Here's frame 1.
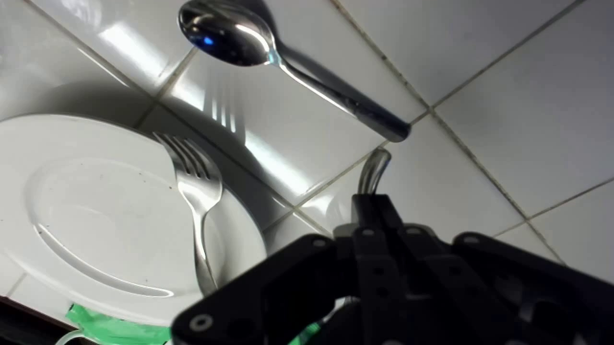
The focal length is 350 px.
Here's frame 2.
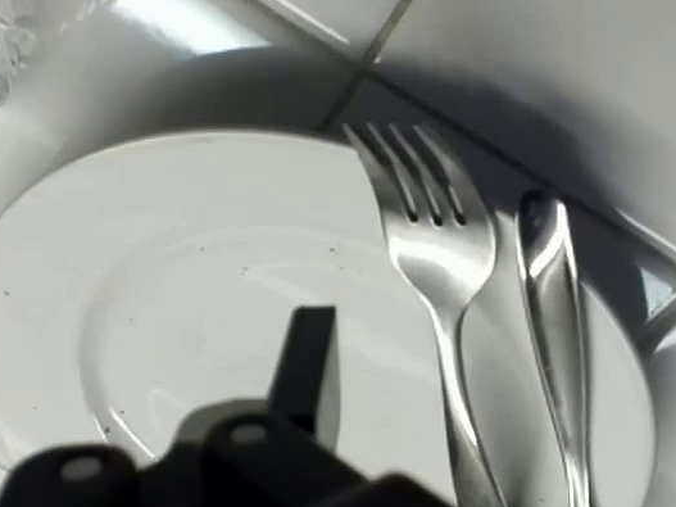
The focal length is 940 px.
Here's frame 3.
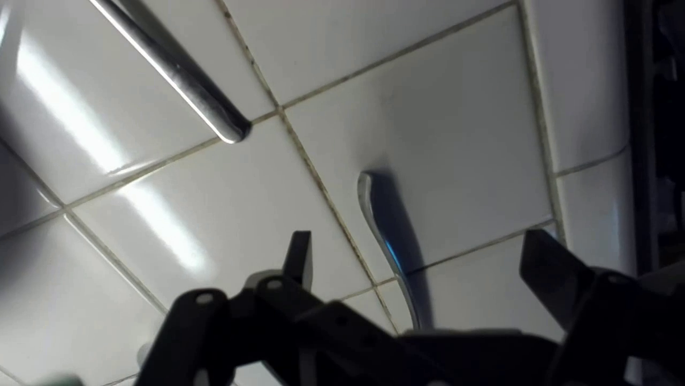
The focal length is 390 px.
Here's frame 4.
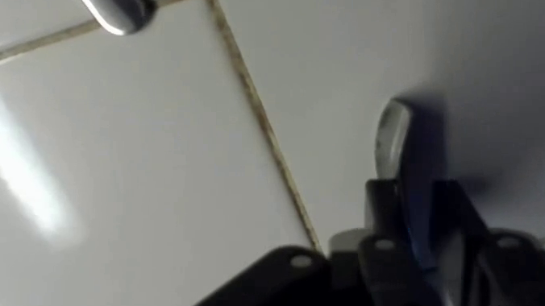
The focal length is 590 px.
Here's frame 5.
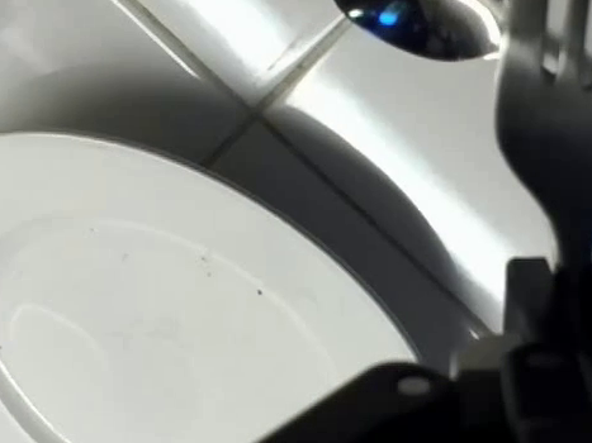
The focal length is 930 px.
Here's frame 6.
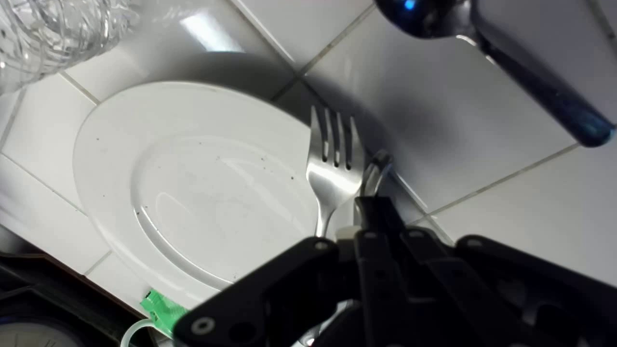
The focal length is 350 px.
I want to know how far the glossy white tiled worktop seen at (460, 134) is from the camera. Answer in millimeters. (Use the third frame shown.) Close to 176 mm.
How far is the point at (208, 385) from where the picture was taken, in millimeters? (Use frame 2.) Close to 300 mm.
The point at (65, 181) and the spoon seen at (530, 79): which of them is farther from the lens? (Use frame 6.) The point at (65, 181) lies farther out.
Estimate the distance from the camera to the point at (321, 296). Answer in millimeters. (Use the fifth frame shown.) Roughly 273 mm from the viewpoint.
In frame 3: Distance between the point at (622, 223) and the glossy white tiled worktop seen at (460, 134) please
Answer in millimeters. Looks like 108 mm.
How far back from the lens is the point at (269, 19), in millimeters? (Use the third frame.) That's 149 mm.
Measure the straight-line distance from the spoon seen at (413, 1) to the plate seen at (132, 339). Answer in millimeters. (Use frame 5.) They're about 167 mm apart.
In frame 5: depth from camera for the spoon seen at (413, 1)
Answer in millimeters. 210 mm.
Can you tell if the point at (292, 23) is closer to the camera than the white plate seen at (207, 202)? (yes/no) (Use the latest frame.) yes
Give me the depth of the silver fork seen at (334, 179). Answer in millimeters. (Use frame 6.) Somewhere near 169 mm.
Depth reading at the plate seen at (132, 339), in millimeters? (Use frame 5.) It's 325 mm away.
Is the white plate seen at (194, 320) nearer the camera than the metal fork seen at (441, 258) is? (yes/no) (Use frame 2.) no
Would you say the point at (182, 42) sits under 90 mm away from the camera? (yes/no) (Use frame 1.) no
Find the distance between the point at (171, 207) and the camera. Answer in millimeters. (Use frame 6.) 241 mm.
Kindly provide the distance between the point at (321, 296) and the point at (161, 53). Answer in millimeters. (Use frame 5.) approx 83 mm
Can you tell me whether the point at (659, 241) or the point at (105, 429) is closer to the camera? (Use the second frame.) The point at (659, 241) is closer.
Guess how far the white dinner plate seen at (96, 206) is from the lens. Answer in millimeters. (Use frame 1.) I'd estimate 248 mm.
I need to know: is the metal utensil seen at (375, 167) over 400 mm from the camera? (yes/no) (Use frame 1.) no
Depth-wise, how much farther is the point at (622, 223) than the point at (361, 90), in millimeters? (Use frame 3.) It's 43 mm farther away.
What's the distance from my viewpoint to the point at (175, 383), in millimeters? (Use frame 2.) That's 301 mm.
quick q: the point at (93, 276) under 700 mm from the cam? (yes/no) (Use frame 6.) yes
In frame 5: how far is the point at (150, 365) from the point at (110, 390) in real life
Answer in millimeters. Around 25 mm, point to point.
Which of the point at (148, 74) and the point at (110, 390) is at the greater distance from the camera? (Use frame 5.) Looks like the point at (110, 390).
